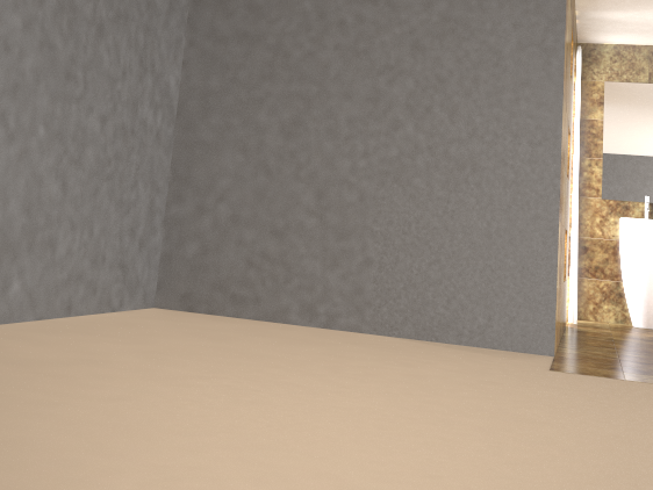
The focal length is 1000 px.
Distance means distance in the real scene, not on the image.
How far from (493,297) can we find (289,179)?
1340 mm

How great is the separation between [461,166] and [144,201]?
185 centimetres

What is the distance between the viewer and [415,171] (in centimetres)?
586

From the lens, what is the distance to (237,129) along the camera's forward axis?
20.1ft

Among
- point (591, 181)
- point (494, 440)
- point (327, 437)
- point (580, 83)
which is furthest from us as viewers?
point (591, 181)

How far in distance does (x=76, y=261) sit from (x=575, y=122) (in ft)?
15.4

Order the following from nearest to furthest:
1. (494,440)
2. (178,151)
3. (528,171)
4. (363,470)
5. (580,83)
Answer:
(363,470) → (494,440) → (528,171) → (178,151) → (580,83)

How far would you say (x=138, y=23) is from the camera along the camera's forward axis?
5.57 m

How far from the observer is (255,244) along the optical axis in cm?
610

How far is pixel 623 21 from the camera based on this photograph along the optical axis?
8343 mm

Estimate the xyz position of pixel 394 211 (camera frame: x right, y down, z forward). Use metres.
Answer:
(0.39, -0.20, 5.89)

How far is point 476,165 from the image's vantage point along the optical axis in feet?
19.0

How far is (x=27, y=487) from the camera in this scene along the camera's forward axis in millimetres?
2049

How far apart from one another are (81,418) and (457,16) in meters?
3.81

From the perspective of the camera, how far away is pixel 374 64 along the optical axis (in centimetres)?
593

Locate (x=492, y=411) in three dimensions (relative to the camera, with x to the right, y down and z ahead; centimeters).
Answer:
(55, 53, 357)

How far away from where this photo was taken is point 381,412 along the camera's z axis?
332 centimetres

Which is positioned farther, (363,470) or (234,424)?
(234,424)

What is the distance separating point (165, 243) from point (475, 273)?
1869mm

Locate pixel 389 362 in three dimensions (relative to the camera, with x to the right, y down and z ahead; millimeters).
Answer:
(275, 496, 4657)

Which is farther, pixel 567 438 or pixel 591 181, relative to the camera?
pixel 591 181

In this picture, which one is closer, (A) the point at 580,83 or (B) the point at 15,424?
(B) the point at 15,424

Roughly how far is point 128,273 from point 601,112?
523cm
